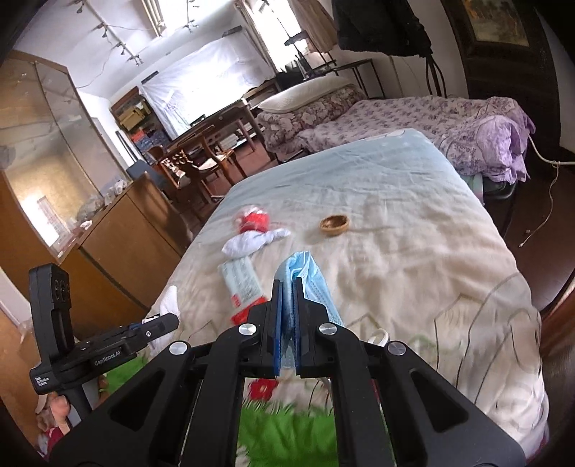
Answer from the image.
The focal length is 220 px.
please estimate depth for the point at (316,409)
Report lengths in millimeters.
121 millimeters
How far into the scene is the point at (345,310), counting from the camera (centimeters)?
17.6 centimeters
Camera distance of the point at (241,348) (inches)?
2.8 inches
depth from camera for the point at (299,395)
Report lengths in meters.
0.135 meters
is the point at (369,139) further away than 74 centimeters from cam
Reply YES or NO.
NO
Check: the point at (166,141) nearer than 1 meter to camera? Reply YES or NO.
NO
